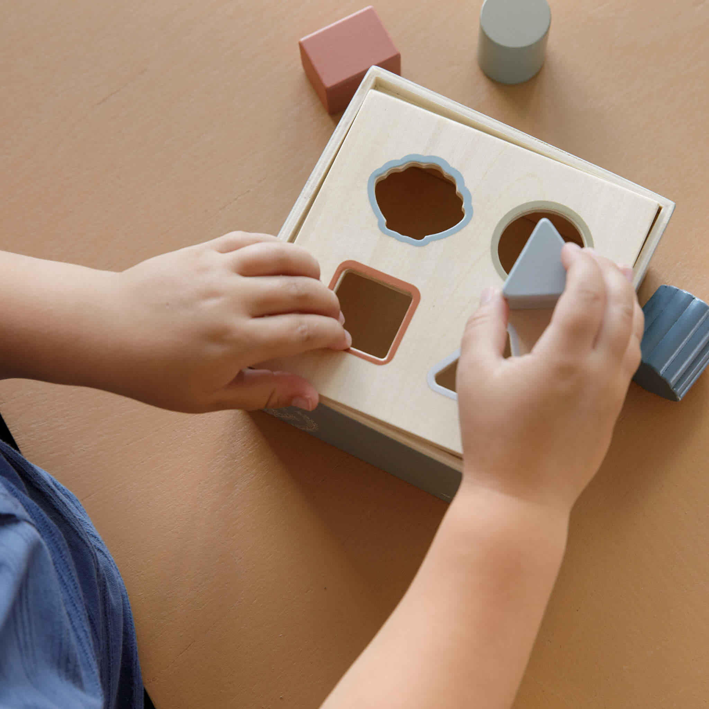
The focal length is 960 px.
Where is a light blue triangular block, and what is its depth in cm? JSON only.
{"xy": [537, 271], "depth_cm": 36.6}
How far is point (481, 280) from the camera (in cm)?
39.5
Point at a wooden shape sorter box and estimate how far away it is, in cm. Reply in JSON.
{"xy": [442, 255], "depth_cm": 39.8}
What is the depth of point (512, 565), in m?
0.34
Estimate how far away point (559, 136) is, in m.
0.48
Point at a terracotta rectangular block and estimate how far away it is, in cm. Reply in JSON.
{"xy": [347, 56], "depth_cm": 46.8}
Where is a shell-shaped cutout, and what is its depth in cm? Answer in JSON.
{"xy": [419, 199], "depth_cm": 47.0}
